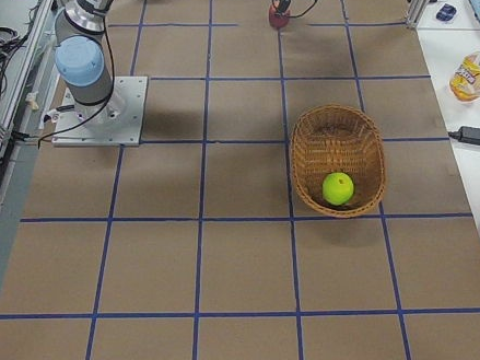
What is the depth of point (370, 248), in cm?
102.2
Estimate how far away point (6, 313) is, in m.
0.947
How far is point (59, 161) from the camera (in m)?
1.150
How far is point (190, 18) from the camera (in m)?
1.443
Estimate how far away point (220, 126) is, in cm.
120.8
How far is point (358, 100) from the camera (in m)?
1.252
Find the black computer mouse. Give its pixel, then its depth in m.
(447, 12), 1.522 m
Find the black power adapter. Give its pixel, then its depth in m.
(475, 136), 1.256 m
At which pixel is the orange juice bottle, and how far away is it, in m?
(475, 76), 1.263 m
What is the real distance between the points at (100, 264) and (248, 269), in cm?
37.0
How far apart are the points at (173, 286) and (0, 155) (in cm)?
143.6
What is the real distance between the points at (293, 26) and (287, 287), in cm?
88.8
